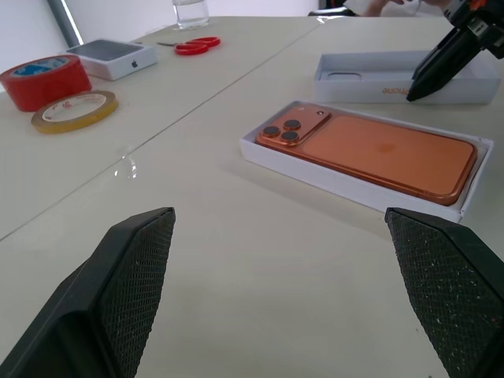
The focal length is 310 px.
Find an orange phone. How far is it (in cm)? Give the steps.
Location: (333, 137)
Edges: (276, 118), (467, 177)
Apparent size = √((467 − 276)² + (177 − 118)²) = 200 px
True size ≈ 15.6 cm
Depth = focal length × true size ÷ apparent size = 310 × 15.6 ÷ 200 = 24.2 cm
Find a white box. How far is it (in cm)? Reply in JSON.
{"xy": [376, 197], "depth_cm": 21.0}
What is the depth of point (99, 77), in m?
0.53
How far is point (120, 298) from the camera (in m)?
0.06
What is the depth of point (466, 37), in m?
0.26
